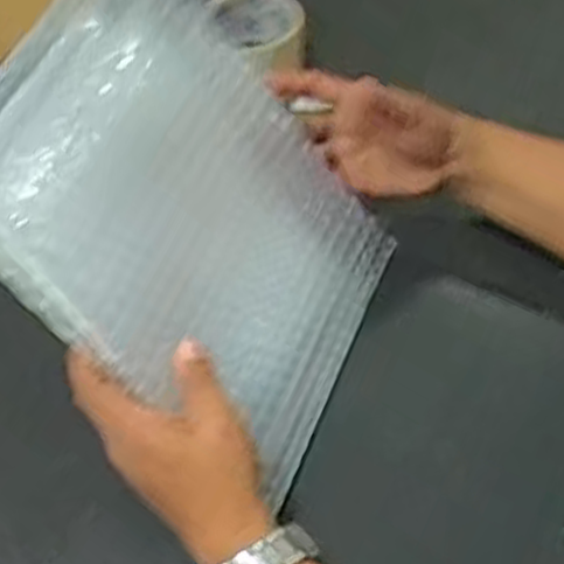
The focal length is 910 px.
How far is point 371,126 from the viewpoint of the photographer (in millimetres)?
593

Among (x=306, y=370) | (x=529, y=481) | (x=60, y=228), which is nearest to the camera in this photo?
(x=60, y=228)

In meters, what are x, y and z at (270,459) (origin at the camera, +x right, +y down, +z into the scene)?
(-0.007, 0.100, 0.511)

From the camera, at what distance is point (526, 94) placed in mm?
1421

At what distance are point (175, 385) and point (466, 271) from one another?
25.4cm

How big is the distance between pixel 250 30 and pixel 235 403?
402 mm

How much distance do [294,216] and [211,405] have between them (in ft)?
0.525

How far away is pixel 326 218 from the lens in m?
0.604

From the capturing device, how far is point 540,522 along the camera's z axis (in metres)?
0.585

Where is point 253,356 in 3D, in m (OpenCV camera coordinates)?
(-0.016, 0.042, 0.510)

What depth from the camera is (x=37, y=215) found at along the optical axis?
0.413 metres

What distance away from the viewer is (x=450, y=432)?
612mm

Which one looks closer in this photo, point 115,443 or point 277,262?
point 115,443

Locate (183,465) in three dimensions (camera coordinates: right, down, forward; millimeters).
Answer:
(-49, 91, 451)

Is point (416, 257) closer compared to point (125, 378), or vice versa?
point (125, 378)

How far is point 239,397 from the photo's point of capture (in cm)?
48.8

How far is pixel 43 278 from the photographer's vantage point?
0.417 metres

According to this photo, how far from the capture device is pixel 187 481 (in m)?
0.451

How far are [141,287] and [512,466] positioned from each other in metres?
0.285

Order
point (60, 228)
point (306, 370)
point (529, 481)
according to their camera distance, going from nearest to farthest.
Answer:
point (60, 228) < point (306, 370) < point (529, 481)

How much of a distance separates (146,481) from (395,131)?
27.7 cm

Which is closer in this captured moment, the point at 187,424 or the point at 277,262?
the point at 187,424

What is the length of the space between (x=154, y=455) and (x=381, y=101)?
0.882ft
